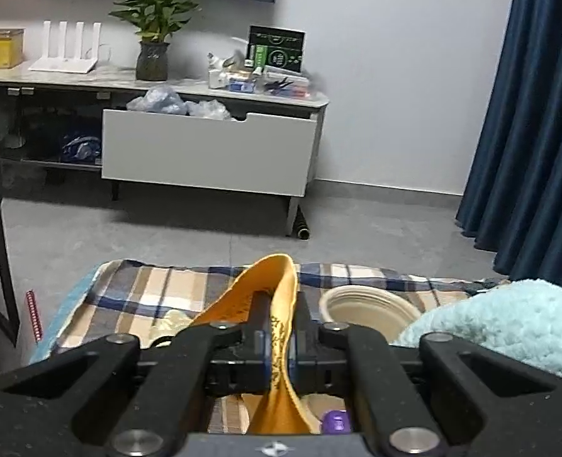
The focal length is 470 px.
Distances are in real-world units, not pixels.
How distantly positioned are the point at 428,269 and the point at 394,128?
0.610 m

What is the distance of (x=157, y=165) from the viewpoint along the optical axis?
127.1 cm

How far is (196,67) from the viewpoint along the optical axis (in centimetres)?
160.0

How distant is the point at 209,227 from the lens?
1509 mm

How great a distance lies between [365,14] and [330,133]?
478 millimetres

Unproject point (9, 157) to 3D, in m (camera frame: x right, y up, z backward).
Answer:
(-0.891, 0.222, -1.346)

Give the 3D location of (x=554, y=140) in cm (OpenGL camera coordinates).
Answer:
(85.3, 26.2, -126.4)

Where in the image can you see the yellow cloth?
(277,333)

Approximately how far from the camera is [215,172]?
4.278 feet

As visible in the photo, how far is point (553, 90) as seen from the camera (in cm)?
124.0

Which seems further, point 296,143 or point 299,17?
point 299,17

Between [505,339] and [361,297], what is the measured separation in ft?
0.748

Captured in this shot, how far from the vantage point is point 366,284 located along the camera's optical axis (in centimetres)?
58.9

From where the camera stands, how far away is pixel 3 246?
747 millimetres

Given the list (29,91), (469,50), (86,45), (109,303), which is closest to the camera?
(109,303)

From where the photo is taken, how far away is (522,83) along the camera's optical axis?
4.650 ft

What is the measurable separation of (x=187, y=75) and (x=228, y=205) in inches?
19.50

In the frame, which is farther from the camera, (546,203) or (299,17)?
(299,17)
